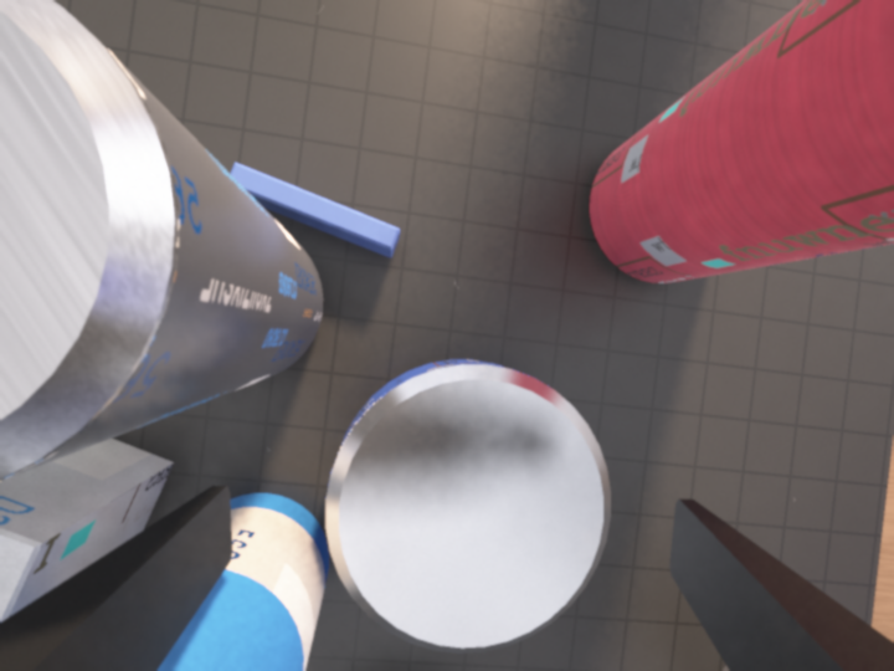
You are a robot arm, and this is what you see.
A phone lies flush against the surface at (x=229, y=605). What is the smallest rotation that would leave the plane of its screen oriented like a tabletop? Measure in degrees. 61 deg
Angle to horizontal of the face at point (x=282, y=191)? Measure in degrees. 1 deg
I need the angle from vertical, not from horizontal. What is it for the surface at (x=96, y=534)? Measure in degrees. 0 deg
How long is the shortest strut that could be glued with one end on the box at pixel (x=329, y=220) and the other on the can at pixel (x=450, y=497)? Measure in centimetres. 3.8 cm
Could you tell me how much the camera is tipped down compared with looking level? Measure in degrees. 83 deg
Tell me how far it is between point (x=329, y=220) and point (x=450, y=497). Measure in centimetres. 9.0 cm
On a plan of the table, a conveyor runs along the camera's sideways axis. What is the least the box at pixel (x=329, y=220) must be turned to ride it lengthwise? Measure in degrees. 21 deg
